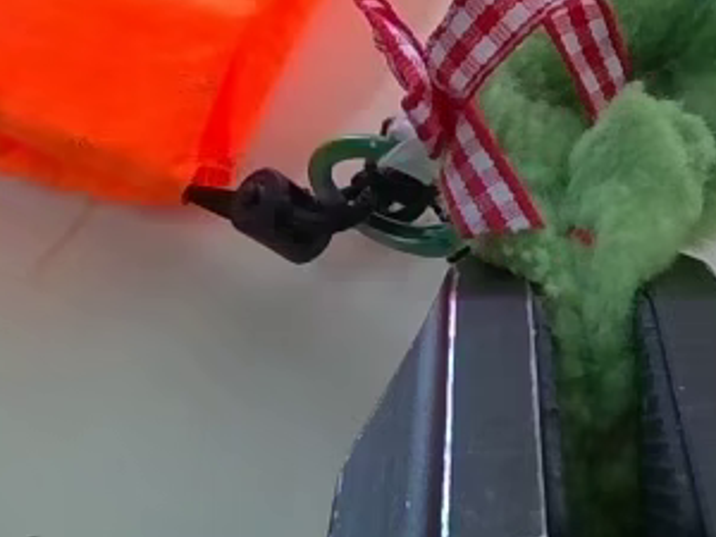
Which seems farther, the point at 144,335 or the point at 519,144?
the point at 144,335

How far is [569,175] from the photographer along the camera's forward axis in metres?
0.082

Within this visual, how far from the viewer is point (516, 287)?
0.076 meters

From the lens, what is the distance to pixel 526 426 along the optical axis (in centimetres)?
6.2

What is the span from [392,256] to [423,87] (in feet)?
0.179

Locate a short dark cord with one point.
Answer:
(306, 213)

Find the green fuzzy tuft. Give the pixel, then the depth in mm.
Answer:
(690,130), 84 mm

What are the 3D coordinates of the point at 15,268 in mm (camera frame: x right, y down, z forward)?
(-53, 0, 156)

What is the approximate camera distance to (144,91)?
15.3cm

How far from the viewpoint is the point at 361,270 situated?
142 millimetres

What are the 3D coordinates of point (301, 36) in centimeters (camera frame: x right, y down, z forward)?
(-1.0, -4.2, 17.1)

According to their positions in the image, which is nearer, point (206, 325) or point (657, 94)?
point (657, 94)

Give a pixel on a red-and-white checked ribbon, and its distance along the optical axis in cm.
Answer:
(483, 175), 8.3 cm

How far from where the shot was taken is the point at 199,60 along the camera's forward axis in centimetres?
15.2

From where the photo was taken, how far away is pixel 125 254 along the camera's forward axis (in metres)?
0.153

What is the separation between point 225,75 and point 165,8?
1.6 cm

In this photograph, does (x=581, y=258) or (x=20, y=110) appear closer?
(x=581, y=258)

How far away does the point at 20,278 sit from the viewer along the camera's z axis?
0.507 feet

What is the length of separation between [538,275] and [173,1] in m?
0.101

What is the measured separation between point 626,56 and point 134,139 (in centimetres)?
8.7
